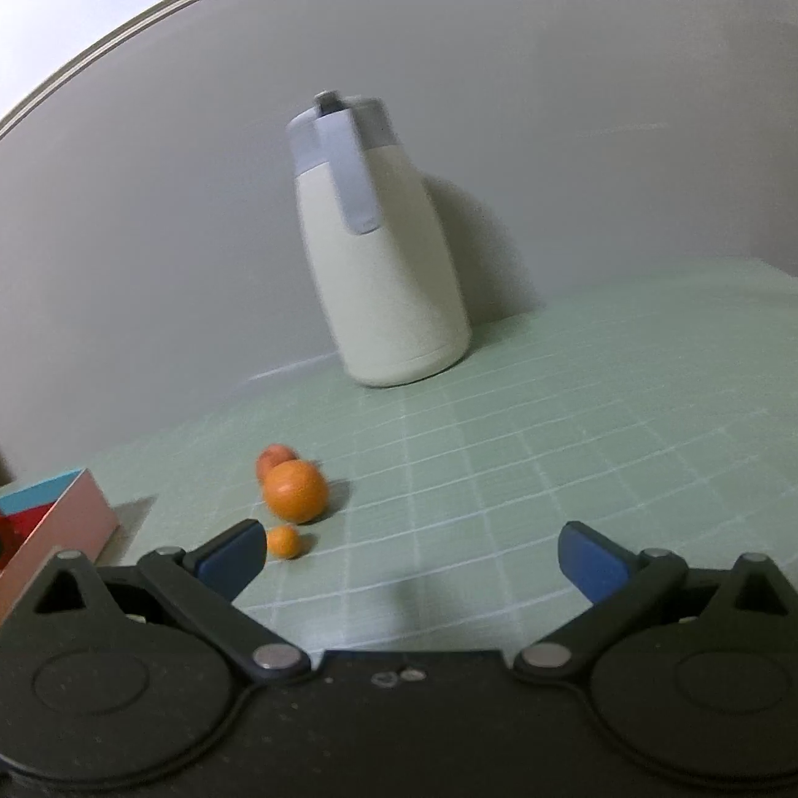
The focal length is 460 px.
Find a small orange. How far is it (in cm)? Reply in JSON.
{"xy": [296, 491], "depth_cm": 24.9}
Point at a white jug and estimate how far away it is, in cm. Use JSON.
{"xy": [409, 264], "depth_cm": 36.6}
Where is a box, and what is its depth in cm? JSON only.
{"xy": [64, 511], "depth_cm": 26.0}
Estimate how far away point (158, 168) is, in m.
0.427
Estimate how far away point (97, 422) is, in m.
0.562
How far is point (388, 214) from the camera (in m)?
0.345
